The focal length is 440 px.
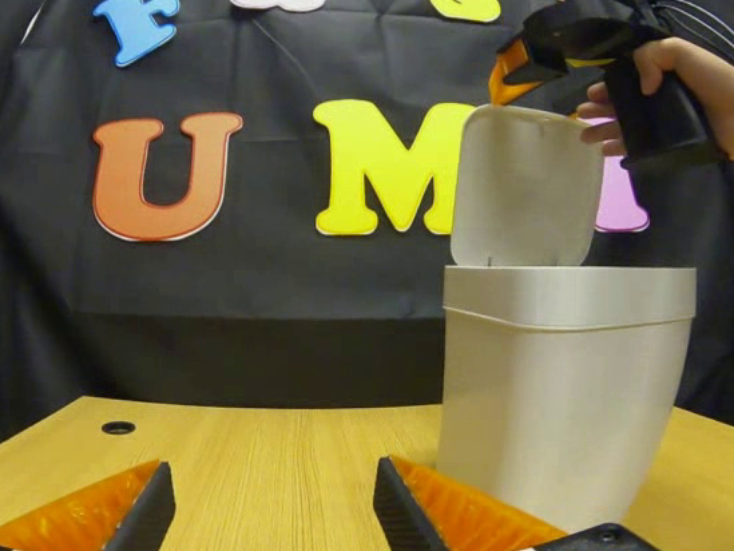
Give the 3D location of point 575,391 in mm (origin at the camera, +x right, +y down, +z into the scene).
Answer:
(139, 81, 246)

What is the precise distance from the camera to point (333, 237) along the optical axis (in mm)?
721

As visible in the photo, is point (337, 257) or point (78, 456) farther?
point (337, 257)

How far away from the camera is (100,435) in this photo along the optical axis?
0.462 m

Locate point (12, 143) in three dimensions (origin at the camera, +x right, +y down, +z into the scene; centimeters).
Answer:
(-68.0, -31.5, 59.2)

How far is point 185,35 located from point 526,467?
97.7cm

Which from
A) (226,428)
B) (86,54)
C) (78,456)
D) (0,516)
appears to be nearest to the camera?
(0,516)

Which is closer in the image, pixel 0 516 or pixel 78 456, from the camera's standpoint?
pixel 0 516

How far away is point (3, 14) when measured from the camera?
524 mm

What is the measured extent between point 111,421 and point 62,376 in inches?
8.47

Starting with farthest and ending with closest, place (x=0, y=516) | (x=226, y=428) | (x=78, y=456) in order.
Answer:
(x=226, y=428) > (x=78, y=456) > (x=0, y=516)

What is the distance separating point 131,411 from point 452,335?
0.519 meters

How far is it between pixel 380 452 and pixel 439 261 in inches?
15.31

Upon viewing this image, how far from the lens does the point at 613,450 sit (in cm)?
26.6

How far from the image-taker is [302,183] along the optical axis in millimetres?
723

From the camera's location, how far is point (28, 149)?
1.982ft

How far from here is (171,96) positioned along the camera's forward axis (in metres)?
0.693

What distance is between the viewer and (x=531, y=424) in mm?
254

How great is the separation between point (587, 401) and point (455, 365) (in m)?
0.144

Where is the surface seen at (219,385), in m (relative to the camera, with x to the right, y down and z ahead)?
(-0.241, 0.211, 0.662)

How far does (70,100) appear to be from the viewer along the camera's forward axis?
0.641 meters

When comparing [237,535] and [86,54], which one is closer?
[237,535]

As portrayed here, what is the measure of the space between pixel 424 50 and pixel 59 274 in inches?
34.63
